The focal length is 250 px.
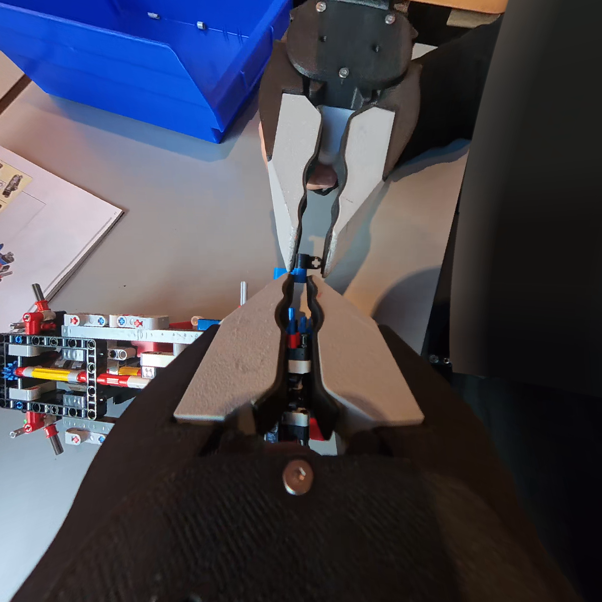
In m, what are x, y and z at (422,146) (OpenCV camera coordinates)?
(0.135, -0.171, 0.280)

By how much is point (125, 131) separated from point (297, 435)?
1.311 ft

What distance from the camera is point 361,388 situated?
0.235ft

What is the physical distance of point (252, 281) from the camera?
0.251 m

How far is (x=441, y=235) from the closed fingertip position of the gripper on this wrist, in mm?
185

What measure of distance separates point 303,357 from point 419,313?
0.481ft

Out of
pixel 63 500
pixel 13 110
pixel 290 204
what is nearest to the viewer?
pixel 290 204

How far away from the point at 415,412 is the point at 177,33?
0.549m

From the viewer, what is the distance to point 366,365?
7.9 cm

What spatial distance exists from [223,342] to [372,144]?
0.137 metres

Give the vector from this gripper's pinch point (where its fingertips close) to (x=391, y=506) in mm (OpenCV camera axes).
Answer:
(17, 52, -106)

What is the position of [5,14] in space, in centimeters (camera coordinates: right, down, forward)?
(-27.4, -26.6, 23.4)

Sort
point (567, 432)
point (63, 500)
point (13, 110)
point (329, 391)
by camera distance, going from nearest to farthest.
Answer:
point (329, 391), point (567, 432), point (63, 500), point (13, 110)

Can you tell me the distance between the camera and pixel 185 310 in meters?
0.245

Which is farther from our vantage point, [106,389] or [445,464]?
[106,389]

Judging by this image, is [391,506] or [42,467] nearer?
[391,506]

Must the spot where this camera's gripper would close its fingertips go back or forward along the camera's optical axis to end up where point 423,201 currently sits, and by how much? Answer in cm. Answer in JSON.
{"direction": "forward", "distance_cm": 11.7}

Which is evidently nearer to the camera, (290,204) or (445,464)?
(445,464)

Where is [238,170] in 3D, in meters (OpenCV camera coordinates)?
(-0.072, -0.151, 0.291)

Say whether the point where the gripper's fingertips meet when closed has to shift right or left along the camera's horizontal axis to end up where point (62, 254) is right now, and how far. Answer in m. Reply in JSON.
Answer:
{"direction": "left", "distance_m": 0.249}

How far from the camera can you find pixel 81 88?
11.77 inches

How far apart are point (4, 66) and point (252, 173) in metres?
0.417

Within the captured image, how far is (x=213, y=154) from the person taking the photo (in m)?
0.299

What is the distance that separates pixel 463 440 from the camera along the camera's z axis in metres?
0.060

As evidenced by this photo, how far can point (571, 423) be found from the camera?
0.174 m

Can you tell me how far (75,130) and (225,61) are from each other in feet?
0.701

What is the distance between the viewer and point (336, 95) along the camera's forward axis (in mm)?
154
